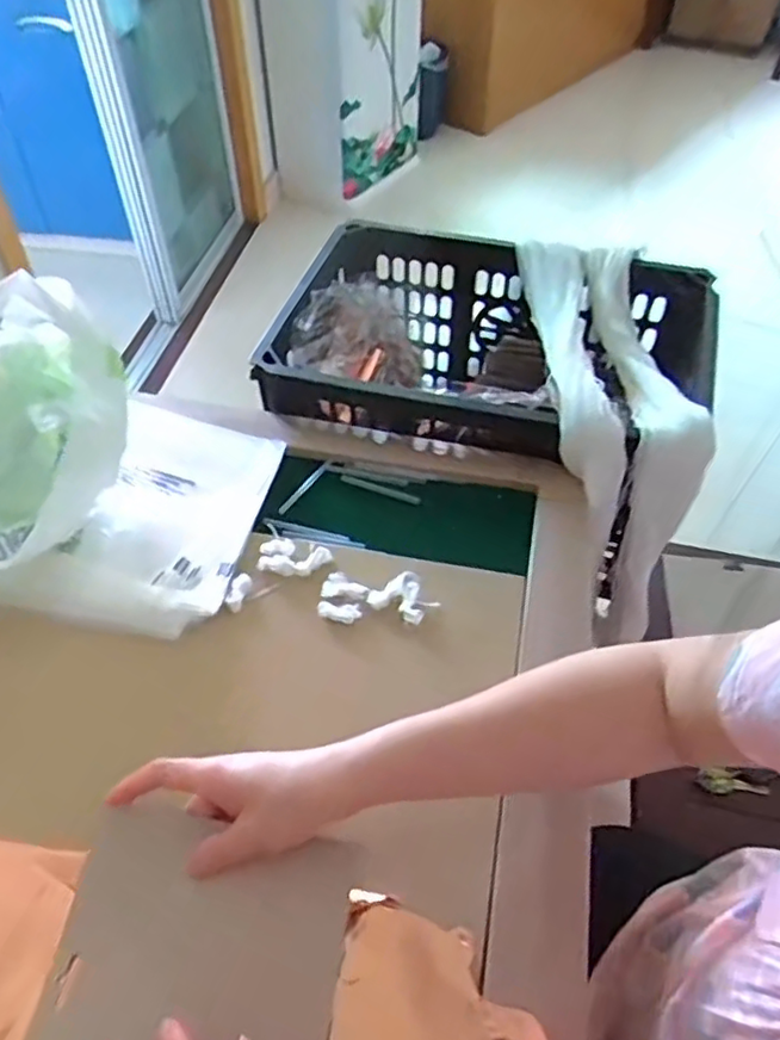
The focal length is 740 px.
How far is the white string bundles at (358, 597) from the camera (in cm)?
59.4
